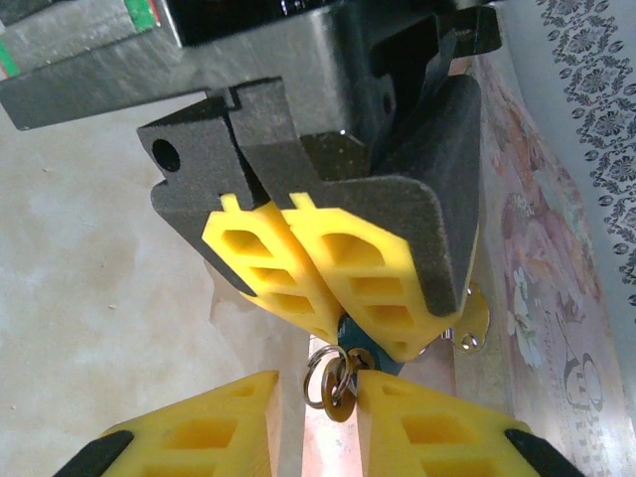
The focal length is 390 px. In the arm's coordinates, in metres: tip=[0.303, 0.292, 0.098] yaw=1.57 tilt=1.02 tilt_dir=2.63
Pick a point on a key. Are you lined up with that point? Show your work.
Key: at (338, 396)
Going straight down, the gripper lands at: (320, 390)
Gap right in the picture ≈ 0.001 m
Gap up in the picture ≈ -0.002 m
Picture right, in the arm's axes = (cos(yaw), sin(yaw)) = (cos(1.57), sin(1.57)) = (0.001, 1.000)
Picture up, in the arm's axes = (-sin(yaw), cos(yaw)) = (-1.000, 0.001)
Move = gap right × picture right + gap up × picture up = 0.001 × (0.001, 1.000) + (-0.002) × (-1.000, 0.001) = (0.002, 0.001) m
Goal = tip + move = (0.303, 0.292) + (0.002, 0.001) = (0.305, 0.293) m
Distance to move = √(0.002² + 0.001²) = 0.002 m
Lined up (within 0.02 m)? 0.002 < 0.02, so yes
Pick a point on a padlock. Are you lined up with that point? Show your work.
Padlock: at (355, 343)
Going straight down, the gripper lands at: (320, 390)
Gap right in the picture ≈ 0.006 m
Gap up in the picture ≈ 0.010 m
Picture right, in the arm's axes = (cos(yaw), sin(yaw)) = (cos(1.57), sin(1.57)) = (0.001, 1.000)
Picture up, in the arm's axes = (-sin(yaw), cos(yaw)) = (-1.000, 0.001)
Move = gap right × picture right + gap up × picture up = 0.006 × (0.001, 1.000) + 0.010 × (-1.000, 0.001) = (-0.010, 0.006) m
Goal = tip + move = (0.303, 0.292) + (-0.010, 0.006) = (0.293, 0.298) m
Distance to move = √((-0.010)² + 0.006²) = 0.012 m
Lined up (within 0.02 m)? 0.012 < 0.02, so yes
